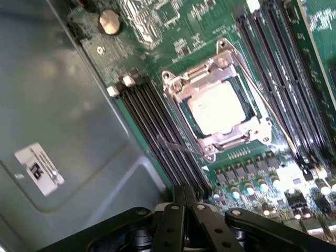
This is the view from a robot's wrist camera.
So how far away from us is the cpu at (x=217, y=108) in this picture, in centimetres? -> Approximately 19 centimetres.
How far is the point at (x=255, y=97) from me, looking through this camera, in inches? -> Its depth is about 7 inches.
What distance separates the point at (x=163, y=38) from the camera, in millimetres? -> Maybe 183 millimetres.
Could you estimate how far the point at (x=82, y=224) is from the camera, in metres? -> It's about 0.13 metres away.
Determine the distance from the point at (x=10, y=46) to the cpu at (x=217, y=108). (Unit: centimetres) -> About 16 centimetres apart.
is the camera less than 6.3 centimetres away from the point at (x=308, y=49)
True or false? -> False.
